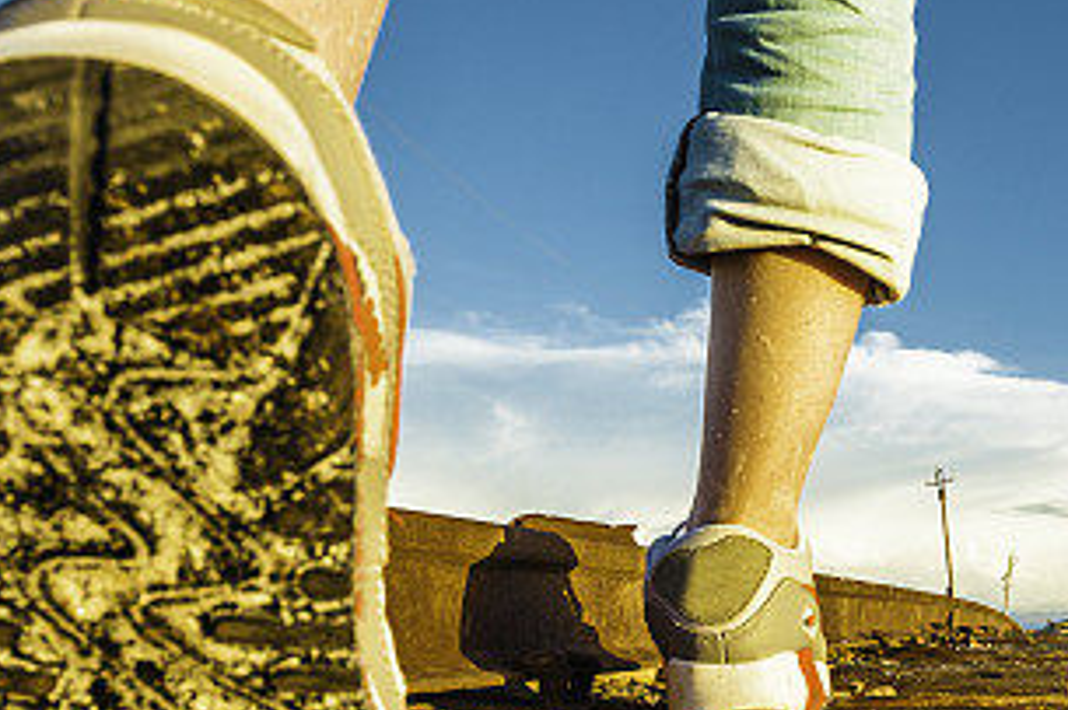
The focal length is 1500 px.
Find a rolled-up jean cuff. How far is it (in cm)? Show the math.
Pixel: (793, 197)
Edges: (667, 176), (922, 225)
Size in the image = sqrt((922 - 667)^2 + (225 - 176)^2) = 260 px
Actual size ≈ 13.6 cm
Distance = focal length * actual size / size in the image = 1500 * 13.6 / 260 = 78.5 cm
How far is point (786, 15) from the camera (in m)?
0.80
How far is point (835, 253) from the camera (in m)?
0.79
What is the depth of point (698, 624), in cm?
82.2
